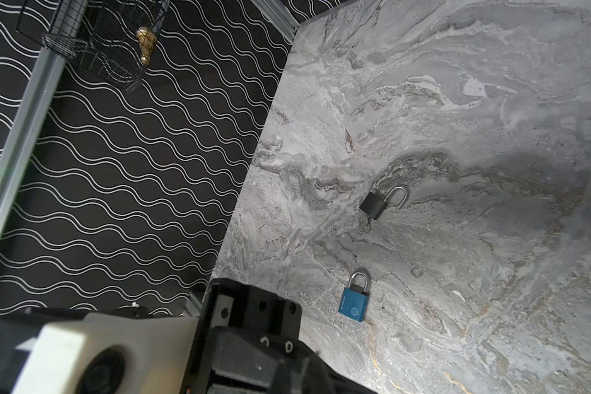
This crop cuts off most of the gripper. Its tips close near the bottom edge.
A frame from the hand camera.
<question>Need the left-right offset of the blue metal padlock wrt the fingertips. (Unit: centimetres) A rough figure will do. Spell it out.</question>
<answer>right: eight centimetres</answer>
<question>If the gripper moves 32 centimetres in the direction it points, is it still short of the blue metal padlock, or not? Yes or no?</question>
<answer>no</answer>
